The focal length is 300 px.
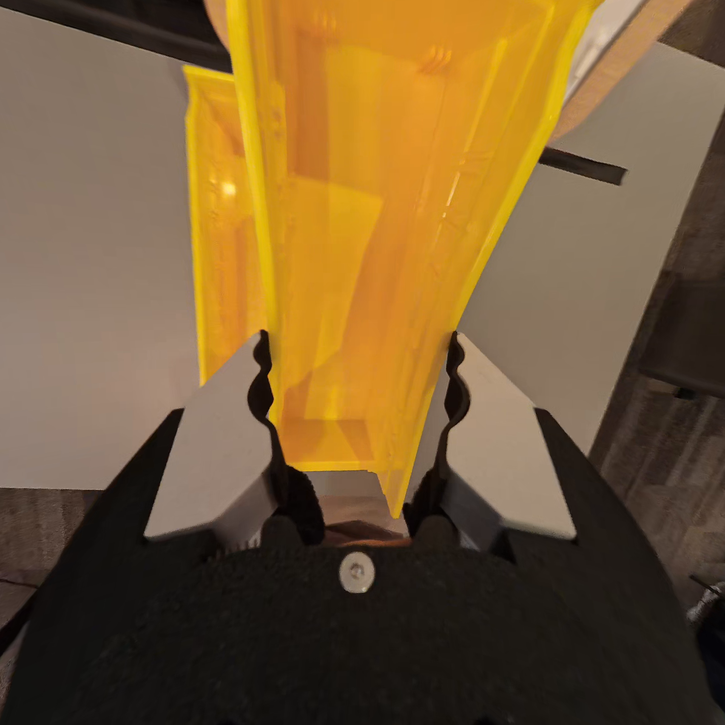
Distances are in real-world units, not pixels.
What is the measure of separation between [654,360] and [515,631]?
1.759m

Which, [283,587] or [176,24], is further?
[176,24]

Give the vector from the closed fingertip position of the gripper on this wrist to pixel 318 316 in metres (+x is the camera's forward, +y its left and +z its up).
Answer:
(0.101, 0.036, 0.023)

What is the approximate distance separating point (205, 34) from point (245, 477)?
506 mm

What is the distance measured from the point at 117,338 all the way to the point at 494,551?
0.506 meters

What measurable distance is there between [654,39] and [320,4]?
0.933ft

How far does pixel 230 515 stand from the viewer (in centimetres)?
6.2

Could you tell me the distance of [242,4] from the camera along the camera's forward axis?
94 millimetres

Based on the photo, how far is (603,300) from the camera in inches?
20.52

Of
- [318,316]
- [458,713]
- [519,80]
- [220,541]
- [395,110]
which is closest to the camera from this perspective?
[458,713]

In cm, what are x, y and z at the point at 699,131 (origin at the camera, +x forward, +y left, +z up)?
(46.9, -51.9, 35.6)

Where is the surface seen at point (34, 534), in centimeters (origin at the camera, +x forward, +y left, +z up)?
(110.7, 119.2, -62.4)

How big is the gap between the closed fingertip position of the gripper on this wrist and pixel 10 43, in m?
0.516

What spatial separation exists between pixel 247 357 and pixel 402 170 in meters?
0.171

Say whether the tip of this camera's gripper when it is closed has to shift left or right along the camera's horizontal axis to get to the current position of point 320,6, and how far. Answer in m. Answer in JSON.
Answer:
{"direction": "left", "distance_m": 0.018}

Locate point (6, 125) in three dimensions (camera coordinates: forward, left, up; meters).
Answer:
(0.336, 0.393, 0.262)

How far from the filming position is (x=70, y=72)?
0.334 m

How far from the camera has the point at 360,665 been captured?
40mm

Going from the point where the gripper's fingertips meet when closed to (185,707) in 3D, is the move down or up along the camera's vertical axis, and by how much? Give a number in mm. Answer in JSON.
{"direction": "down", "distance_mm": 57}

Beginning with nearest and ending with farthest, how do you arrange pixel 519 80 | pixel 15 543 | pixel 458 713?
pixel 458 713
pixel 519 80
pixel 15 543

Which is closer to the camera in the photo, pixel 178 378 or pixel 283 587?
pixel 283 587

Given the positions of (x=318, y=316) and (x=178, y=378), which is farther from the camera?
(x=178, y=378)

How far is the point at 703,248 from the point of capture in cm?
124.4

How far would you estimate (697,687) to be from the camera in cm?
4.1

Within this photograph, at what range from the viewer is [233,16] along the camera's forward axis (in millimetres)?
95

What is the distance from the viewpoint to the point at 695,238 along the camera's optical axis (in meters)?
1.225

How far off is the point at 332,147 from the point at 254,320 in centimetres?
24.9
